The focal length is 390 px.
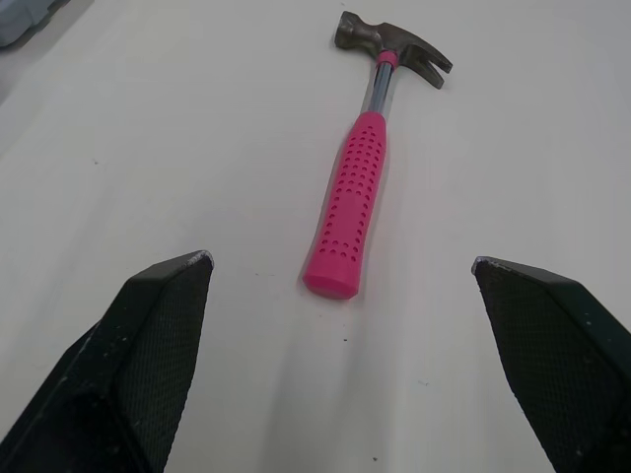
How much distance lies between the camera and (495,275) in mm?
92

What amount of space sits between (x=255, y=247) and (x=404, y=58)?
153 millimetres

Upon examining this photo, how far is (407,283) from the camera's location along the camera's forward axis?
0.172 meters

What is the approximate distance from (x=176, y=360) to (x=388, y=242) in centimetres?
12.2

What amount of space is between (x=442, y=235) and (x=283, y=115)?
0.341 feet

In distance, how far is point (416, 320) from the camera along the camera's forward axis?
0.164 meters

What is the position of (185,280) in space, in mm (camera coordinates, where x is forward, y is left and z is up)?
(82, 28, -9)

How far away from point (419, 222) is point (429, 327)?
51mm

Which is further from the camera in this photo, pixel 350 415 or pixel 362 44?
pixel 362 44

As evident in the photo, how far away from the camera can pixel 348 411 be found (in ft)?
0.476

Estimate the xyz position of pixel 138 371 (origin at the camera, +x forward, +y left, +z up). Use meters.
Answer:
(0.061, 0.028, -0.021)

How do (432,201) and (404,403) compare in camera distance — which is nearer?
(404,403)

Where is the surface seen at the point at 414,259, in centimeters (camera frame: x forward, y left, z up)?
(17.7, -4.5, -1.0)

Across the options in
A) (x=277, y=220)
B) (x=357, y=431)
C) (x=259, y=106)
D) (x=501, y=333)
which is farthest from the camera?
(x=259, y=106)

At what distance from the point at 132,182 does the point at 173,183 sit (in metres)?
0.018

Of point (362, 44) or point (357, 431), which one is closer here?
point (357, 431)

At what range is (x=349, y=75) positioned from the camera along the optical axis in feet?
0.752

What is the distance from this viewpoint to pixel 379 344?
158mm

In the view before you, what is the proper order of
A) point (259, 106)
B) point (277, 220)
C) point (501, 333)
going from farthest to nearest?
point (259, 106) > point (277, 220) > point (501, 333)

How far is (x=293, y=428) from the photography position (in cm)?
14.0

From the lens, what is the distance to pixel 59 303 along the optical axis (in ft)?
0.492

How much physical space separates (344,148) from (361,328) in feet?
0.292

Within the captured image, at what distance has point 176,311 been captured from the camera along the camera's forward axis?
0.077 metres
